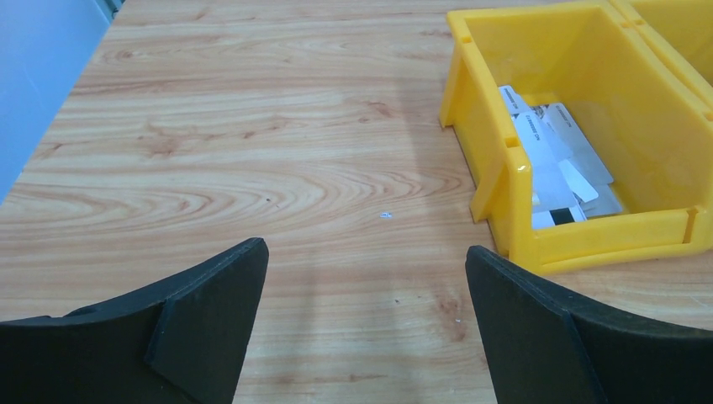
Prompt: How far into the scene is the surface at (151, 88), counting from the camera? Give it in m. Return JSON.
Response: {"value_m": 0.334}

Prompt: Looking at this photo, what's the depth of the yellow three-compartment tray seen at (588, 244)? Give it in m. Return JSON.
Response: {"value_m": 0.200}

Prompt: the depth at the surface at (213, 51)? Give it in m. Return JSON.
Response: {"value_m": 0.362}

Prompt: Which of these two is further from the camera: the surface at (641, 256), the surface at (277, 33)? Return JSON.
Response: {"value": "surface at (277, 33)"}

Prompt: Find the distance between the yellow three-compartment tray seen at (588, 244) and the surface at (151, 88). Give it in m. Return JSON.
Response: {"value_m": 0.372}

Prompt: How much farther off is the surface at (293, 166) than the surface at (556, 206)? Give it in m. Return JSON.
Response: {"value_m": 0.044}

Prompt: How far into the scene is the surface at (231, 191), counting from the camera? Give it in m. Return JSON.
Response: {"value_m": 0.270}

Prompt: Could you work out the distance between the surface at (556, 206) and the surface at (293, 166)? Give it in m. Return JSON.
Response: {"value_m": 0.189}

